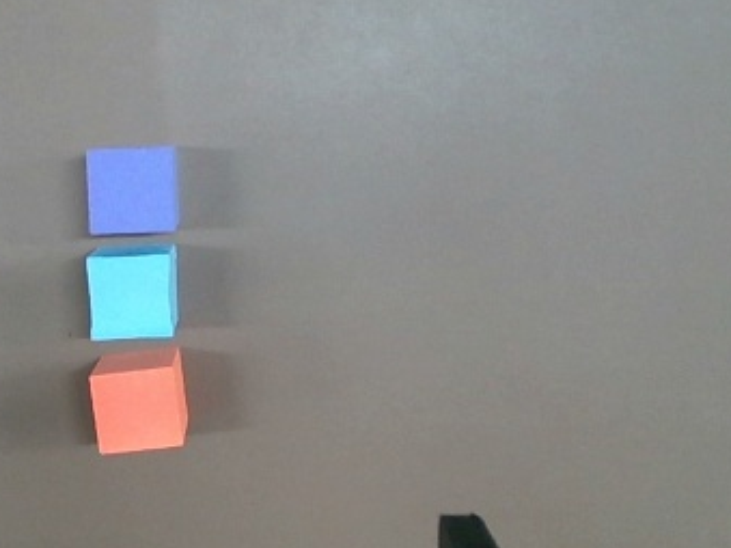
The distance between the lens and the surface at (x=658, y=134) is 67.6 cm.
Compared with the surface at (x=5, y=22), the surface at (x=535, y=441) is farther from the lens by 11.7 cm.
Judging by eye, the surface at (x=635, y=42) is 66.0 cm from the camera.
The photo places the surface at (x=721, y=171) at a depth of 68.8 cm.
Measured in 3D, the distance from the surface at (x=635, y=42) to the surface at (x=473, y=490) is 37.6 cm.
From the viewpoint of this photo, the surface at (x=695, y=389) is 71.8 cm away.
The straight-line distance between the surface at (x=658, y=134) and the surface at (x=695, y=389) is 20.8 cm.
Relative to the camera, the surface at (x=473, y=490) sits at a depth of 70.8 cm.
